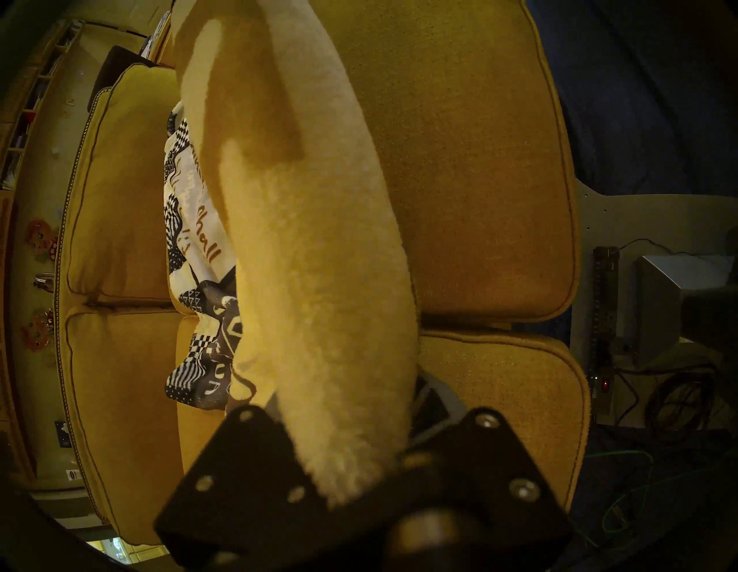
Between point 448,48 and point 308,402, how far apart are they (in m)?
0.304

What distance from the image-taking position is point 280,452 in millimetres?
67

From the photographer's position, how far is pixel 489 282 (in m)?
0.229

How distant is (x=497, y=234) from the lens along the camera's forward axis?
0.219 meters

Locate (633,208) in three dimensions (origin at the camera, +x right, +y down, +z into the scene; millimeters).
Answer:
(610, -181, 541)

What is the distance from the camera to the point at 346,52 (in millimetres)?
275

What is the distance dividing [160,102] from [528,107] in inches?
31.19

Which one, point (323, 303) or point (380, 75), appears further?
point (380, 75)

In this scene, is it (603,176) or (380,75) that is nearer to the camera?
(380,75)

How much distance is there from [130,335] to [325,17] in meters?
0.703

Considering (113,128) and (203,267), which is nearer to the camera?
(203,267)

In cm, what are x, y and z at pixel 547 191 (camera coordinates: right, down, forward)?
(14.8, -7.9, 21.7)

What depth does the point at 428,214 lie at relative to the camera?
23.5 centimetres

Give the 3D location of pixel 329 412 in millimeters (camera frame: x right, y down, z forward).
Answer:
(-10, 32, 70)

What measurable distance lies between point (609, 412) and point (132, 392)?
42.23 inches

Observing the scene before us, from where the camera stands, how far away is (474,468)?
61mm

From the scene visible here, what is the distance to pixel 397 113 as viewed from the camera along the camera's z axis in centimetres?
24.4

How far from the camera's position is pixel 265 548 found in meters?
0.043

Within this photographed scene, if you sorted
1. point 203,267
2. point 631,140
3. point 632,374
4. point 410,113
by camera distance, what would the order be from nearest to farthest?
point 410,113, point 203,267, point 632,374, point 631,140

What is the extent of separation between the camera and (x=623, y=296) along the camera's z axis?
537 mm

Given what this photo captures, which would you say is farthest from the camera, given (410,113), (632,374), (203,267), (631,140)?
(631,140)

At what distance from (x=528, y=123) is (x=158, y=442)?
2.765 feet

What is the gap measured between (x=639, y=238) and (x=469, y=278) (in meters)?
0.608
